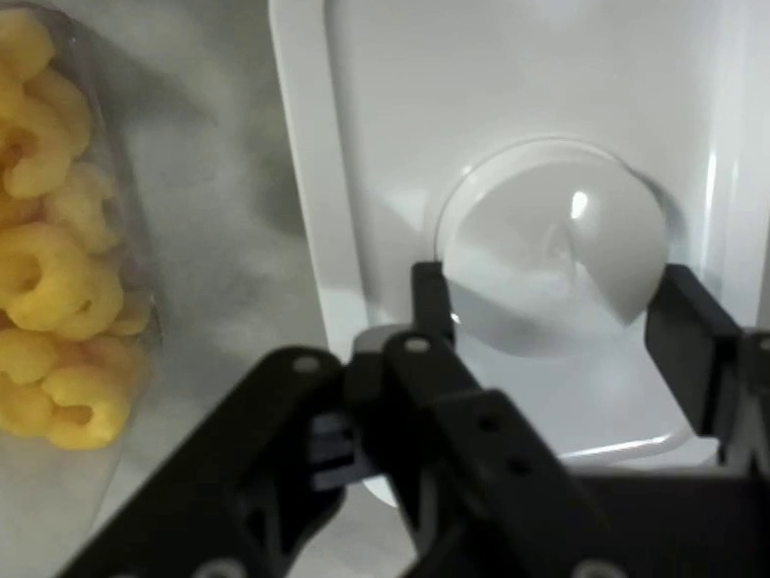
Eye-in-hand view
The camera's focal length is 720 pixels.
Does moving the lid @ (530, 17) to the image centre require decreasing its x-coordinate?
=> Yes
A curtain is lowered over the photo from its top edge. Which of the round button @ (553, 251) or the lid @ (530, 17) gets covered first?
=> The lid
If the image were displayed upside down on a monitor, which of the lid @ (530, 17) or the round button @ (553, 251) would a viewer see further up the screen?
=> The round button
